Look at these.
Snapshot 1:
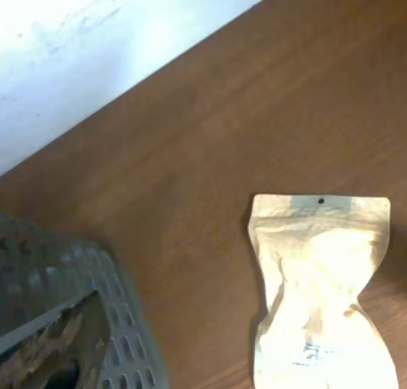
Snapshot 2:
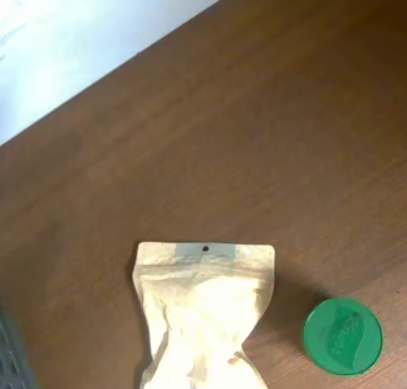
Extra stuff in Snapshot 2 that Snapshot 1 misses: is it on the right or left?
right
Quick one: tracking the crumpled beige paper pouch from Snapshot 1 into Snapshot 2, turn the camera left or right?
left
